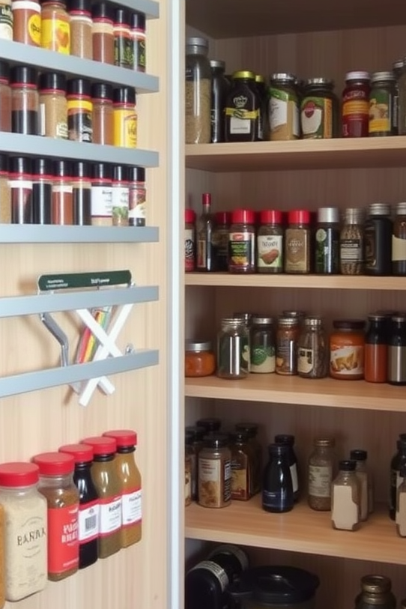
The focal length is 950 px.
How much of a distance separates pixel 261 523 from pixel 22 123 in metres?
1.36

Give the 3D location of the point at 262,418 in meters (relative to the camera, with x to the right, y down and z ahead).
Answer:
(0.17, 0.32, 2.71)

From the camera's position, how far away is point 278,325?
248 centimetres

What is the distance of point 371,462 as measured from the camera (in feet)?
8.49

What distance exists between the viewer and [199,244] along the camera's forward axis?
8.11ft

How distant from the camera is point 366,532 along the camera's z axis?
221cm

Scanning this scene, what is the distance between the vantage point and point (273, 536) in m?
2.20

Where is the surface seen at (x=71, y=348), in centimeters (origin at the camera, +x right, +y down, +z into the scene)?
(-20, 7, 140)

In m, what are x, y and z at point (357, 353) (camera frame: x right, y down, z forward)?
(0.38, 0.12, 2.34)

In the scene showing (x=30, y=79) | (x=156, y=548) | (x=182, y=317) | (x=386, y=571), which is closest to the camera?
(x=30, y=79)

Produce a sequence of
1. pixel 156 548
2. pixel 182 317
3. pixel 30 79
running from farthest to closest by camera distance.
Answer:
1. pixel 182 317
2. pixel 156 548
3. pixel 30 79

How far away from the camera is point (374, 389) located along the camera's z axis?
221cm

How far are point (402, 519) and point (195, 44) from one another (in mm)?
1206

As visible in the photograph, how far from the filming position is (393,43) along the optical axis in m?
2.56

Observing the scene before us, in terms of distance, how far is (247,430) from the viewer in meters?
2.56

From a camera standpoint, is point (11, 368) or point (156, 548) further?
point (156, 548)

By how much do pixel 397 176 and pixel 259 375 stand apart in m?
0.66

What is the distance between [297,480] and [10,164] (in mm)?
1473

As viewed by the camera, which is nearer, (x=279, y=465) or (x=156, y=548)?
(x=156, y=548)

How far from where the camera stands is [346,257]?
7.60 feet

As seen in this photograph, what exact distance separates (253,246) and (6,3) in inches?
49.0

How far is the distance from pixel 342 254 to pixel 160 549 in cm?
97

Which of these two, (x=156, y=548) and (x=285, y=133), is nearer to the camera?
(x=156, y=548)
